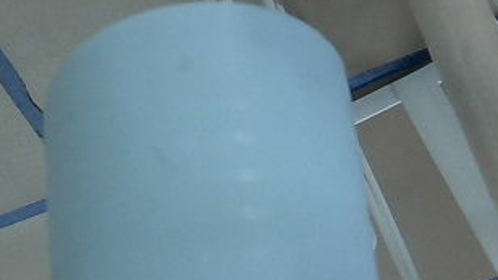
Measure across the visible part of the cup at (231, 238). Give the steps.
Real size ≈ 6.1 cm
Opposite edges: (51, 249), (372, 231)
Size in the image = sqrt((372 - 51)^2 + (249 - 231)^2) = 322 px
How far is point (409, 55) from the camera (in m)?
0.38
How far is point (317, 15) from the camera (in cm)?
35.2
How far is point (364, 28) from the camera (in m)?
0.36
